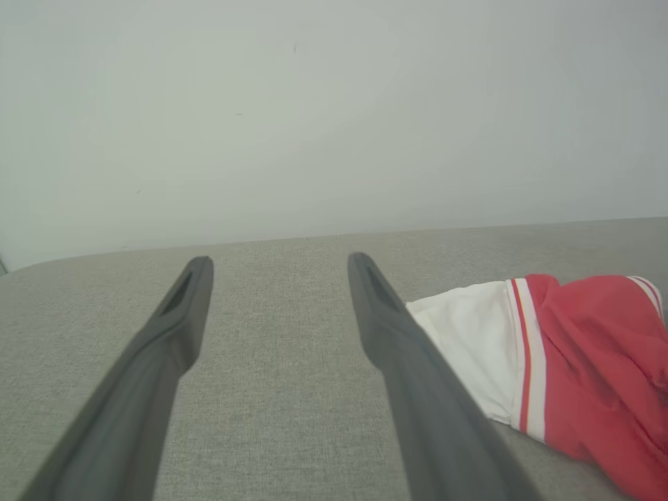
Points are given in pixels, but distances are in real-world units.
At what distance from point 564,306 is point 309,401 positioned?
8.15 inches

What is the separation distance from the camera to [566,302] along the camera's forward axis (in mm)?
282

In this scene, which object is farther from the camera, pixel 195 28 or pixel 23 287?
pixel 195 28

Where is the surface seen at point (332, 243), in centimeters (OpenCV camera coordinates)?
(-0.3, -1.0, 46.0)

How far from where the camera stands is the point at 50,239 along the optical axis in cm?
62.7

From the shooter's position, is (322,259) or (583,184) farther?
(583,184)

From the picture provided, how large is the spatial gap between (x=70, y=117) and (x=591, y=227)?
0.816 meters

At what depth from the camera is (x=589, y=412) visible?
21.4 cm

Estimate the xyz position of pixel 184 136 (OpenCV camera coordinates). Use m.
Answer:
(-0.257, -0.198, 0.557)

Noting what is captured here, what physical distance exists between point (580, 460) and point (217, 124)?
1.938 ft

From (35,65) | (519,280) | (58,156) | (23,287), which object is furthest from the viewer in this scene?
(58,156)

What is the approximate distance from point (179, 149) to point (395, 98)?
0.379 metres

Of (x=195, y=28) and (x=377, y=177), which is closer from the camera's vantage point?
(x=195, y=28)

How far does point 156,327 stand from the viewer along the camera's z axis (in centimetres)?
7.6

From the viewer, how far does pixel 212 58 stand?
0.507 metres

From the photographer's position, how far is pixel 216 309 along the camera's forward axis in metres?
0.329

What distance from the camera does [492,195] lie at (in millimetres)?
664

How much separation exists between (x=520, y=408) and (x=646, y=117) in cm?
67.3

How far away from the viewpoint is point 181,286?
0.090 m

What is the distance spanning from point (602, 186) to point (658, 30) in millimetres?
264

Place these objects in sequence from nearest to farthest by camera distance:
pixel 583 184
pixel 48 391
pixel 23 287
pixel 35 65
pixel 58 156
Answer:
pixel 48 391 < pixel 23 287 < pixel 35 65 < pixel 58 156 < pixel 583 184

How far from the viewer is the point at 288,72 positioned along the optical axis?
1.733 ft

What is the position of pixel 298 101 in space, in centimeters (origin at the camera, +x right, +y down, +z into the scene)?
(-5.9, -24.6, 55.0)
